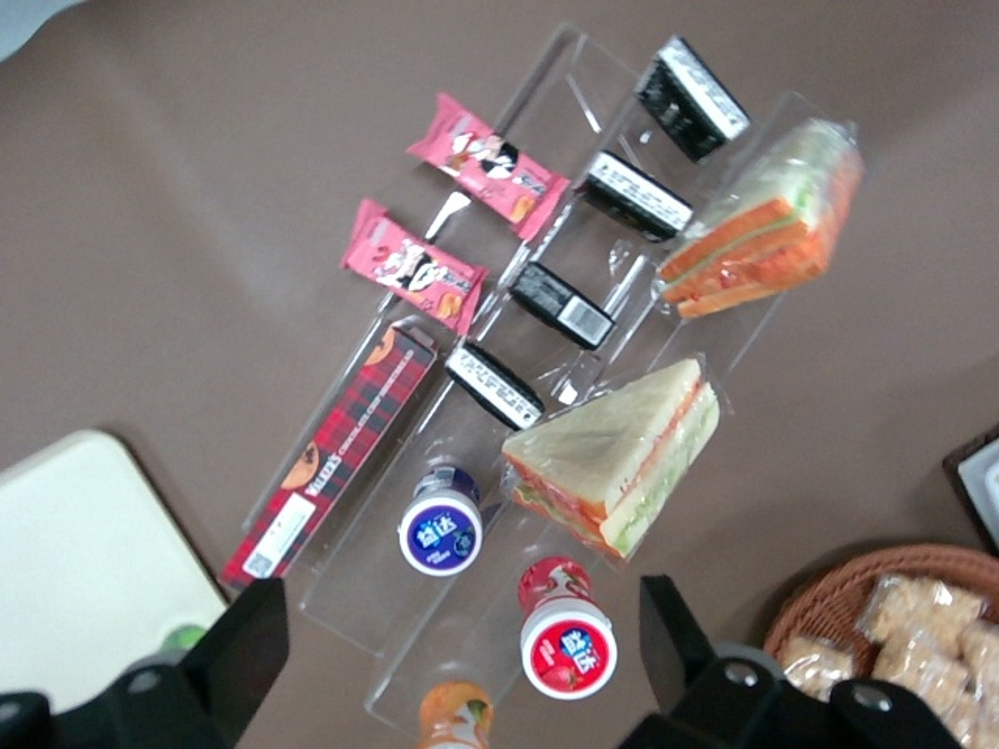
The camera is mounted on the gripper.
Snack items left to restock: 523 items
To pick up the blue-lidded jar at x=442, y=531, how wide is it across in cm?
The blue-lidded jar at x=442, y=531: about 5.3 centimetres.
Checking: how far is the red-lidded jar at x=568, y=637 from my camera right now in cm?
33.9 centimetres from the camera.
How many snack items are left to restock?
523 items
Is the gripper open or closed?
Open
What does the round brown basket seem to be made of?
It seems to be made of woven wicker or a similar material.
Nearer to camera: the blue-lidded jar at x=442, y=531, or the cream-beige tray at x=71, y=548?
The blue-lidded jar is closer to the camera.
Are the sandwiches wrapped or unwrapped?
Wrapped
